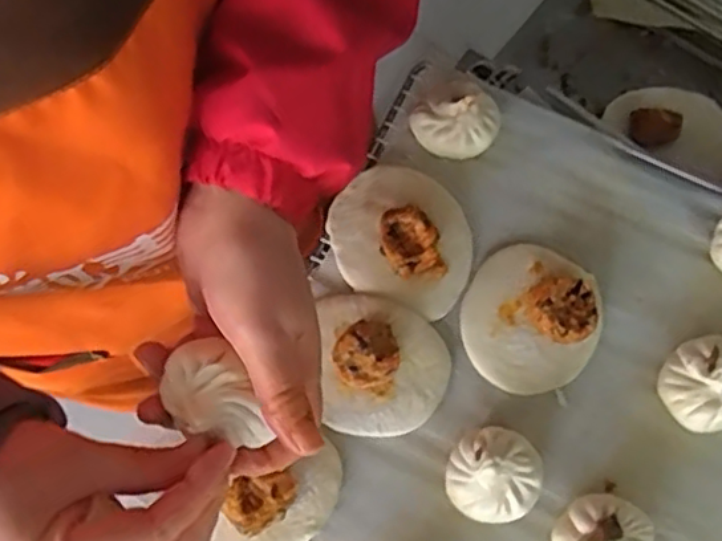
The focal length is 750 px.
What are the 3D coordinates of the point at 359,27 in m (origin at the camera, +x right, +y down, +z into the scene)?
(-0.001, -0.108, 0.333)

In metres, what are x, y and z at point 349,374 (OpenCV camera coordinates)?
(-0.007, 0.064, 0.458)

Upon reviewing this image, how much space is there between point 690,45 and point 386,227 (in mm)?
393

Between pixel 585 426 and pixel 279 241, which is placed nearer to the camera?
pixel 279 241

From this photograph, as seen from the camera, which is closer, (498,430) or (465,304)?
(498,430)

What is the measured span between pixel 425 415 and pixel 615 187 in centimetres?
20.7

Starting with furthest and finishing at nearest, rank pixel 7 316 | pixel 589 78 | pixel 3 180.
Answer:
pixel 589 78 > pixel 7 316 > pixel 3 180

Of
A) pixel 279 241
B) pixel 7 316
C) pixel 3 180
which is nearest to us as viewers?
pixel 3 180

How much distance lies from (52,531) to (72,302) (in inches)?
7.46

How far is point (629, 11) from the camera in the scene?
69.3 centimetres

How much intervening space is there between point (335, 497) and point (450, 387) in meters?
0.099

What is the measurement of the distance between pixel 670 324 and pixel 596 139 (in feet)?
0.455

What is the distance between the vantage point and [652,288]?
1.623 feet

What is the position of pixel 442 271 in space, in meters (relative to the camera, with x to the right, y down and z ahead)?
(0.054, 0.000, 0.496)

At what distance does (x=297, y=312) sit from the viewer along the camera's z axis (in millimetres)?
337

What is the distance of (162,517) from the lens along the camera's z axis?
1.004 ft

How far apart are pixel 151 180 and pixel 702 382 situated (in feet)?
1.096

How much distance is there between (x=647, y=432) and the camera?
472 mm

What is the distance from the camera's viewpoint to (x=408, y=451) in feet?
1.545

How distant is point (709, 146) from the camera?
2.190 feet

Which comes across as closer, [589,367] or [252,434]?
[252,434]

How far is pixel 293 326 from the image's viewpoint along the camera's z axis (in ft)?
1.093

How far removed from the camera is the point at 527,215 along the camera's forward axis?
51.4cm
